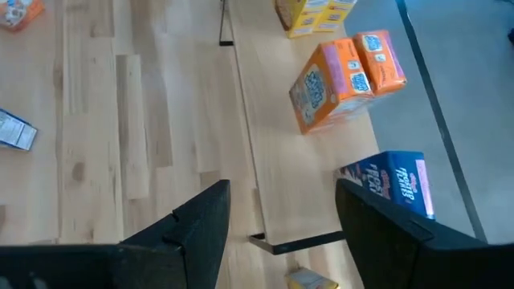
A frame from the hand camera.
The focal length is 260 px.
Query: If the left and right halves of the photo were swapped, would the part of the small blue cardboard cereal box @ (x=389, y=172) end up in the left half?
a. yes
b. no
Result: a
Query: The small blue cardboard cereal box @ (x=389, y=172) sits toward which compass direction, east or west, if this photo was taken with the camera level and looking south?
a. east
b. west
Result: b
